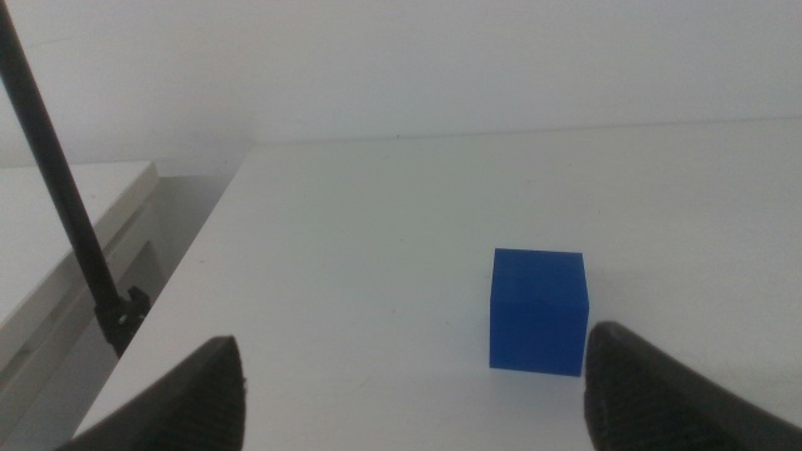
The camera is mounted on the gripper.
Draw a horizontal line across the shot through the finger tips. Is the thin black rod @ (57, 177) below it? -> No.
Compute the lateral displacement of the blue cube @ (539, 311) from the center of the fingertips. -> Right: 2.7 in.
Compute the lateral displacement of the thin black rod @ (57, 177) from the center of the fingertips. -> Left: 9.9 in.
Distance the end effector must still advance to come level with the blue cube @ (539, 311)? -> ~6.5 in.
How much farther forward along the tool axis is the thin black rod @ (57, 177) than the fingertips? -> ~11.6 in.
